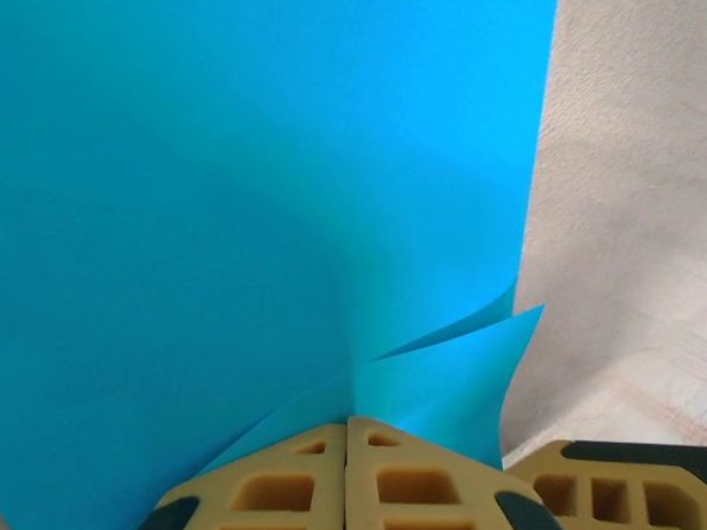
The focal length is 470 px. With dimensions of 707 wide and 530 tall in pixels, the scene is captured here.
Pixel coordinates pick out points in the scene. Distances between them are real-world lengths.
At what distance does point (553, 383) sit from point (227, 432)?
115mm

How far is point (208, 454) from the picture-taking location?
0.074 metres

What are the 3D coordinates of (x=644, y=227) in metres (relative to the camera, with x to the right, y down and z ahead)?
(0.089, -0.012, 0.145)

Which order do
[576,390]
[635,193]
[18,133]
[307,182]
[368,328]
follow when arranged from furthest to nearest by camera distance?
[576,390], [635,193], [368,328], [307,182], [18,133]

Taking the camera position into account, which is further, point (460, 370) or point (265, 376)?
point (460, 370)

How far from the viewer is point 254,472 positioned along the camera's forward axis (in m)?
0.070

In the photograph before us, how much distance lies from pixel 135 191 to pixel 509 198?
7.2cm

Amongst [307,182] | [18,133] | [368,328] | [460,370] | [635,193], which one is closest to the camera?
[18,133]

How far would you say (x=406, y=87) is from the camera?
70 mm

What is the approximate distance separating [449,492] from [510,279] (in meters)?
0.056

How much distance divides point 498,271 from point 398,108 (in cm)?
5.0

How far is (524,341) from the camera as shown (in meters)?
0.127

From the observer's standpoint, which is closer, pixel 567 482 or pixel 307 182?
pixel 307 182

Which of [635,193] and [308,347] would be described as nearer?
[308,347]

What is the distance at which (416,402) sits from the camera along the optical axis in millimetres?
105

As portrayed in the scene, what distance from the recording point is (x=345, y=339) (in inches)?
3.32

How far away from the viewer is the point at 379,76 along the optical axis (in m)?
0.066

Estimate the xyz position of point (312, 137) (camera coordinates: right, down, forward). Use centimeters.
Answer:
(-0.6, -1.8, 6.4)

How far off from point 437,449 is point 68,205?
6.4 cm

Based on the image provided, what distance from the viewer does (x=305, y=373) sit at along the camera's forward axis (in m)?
0.082

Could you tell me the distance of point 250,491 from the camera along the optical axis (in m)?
0.070

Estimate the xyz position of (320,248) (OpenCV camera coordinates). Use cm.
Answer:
(-0.5, -0.3, 7.3)

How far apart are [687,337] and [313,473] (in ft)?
0.782
